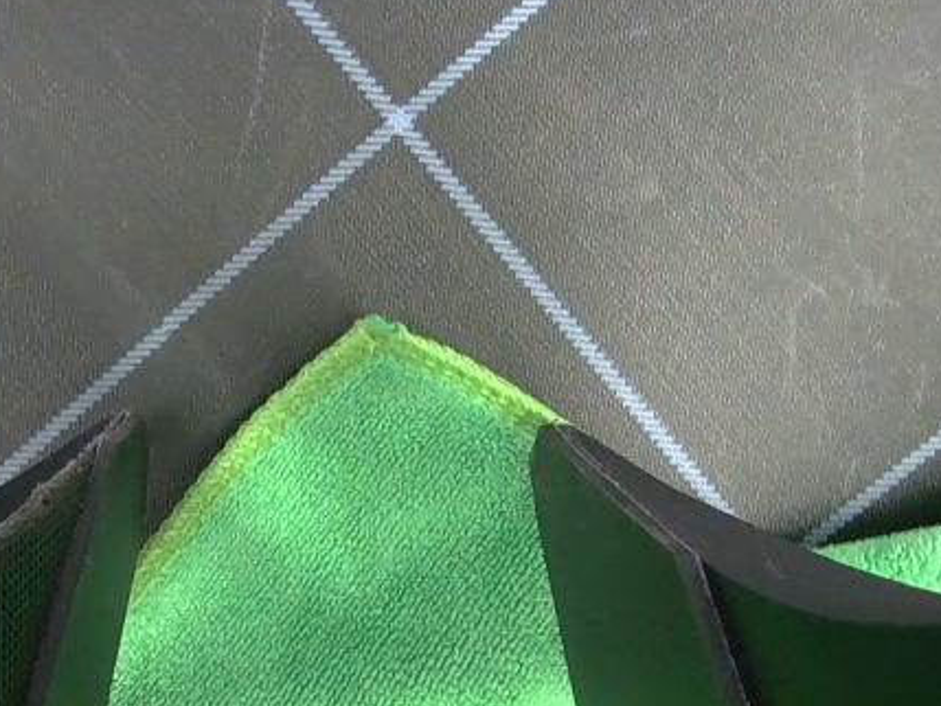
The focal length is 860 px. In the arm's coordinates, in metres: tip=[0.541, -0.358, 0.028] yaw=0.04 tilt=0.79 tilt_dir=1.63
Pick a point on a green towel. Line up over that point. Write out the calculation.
Green towel: pixel (341, 676)
Where the gripper would land: (340, 431)
Gap right in the picture ≈ -0.001 m
Gap up in the picture ≈ -0.045 m
Picture right, in the arm's axes = (cos(yaw), sin(yaw)) = (cos(0.04), sin(0.04)) = (0.999, 0.040)
Picture up, in the arm's axes = (-sin(yaw), cos(yaw)) = (-0.040, 0.999)
Move = gap right × picture right + gap up × picture up = -0.001 × (0.999, 0.040) + (-0.045) × (-0.040, 0.999) = (0.001, -0.045) m
Goal = tip + move = (0.541, -0.358) + (0.001, -0.045) = (0.542, -0.403) m
Distance to move = √(0.001² + (-0.045)²) = 0.045 m
Lined up already (within 0.02 m)? 0.045 ≥ 0.02, so no
